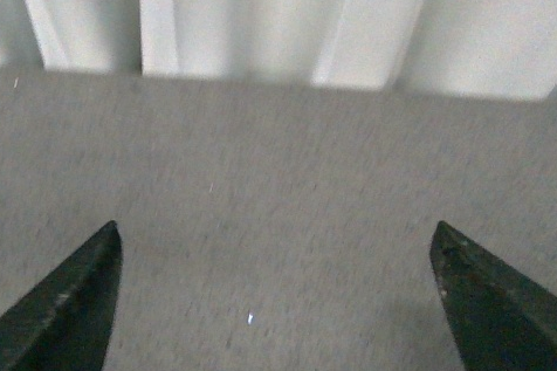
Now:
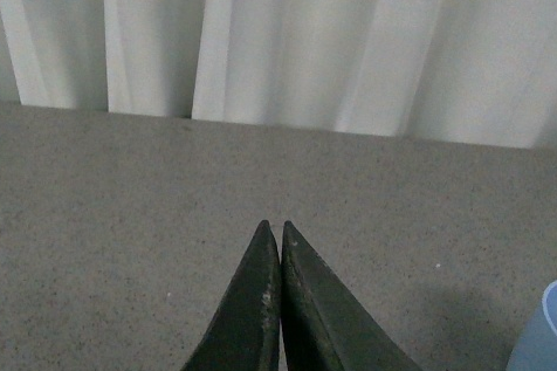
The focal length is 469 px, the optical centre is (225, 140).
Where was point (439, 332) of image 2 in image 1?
[407, 369]
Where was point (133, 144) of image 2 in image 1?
[72, 113]
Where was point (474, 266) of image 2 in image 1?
hidden
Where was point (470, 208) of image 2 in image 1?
[461, 191]
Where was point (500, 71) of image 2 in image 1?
[515, 15]
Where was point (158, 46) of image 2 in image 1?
out of view
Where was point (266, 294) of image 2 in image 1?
on the gripper
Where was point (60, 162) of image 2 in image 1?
out of view
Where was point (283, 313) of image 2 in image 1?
on the gripper
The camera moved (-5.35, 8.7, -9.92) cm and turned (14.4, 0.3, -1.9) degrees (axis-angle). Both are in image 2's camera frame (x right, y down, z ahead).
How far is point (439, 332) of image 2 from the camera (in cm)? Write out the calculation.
Match in image 1: (407, 369)
Lens distortion: small
Corrected for the turn = (407, 369) rotated by (-14.4, -0.3, 1.9) degrees = (426, 546)
Parallax in y = 546 - 332 = 214 px
Pixels from centre = 546 - 140 = 406 px
Depth = (focal length * move down - pixels from centre * move ahead) / parallax = (469 * 8.7 - 406 * (-9.92)) / 214 = (4080.3 - (-4027.52)) / 214 = 8107.82 / 214 = 37.9 cm
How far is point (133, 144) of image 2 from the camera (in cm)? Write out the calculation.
Match in image 1: (72, 113)
Lens distortion: small
Corrected for the turn = (72, 113) rotated by (-14.4, -0.3, 1.9) degrees = (66, 227)
Parallax in y = 227 - 144 = 83 px
Pixels from centre = 227 - 140 = 87 px
Depth = (focal length * move down - pixels from centre * move ahead) / parallax = (469 * 8.7 - 87 * (-9.92)) / 83 = (4080.3 - (-863.04)) / 83 = 4943.34 / 83 = 59.6 cm
